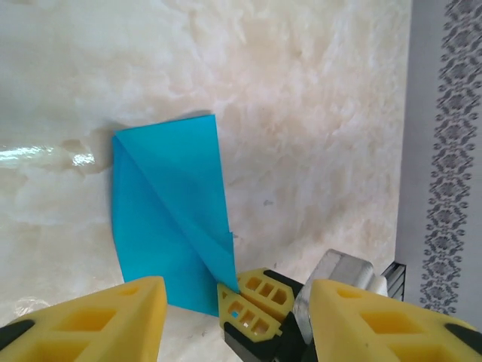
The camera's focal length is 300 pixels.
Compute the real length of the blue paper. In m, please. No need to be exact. 0.14
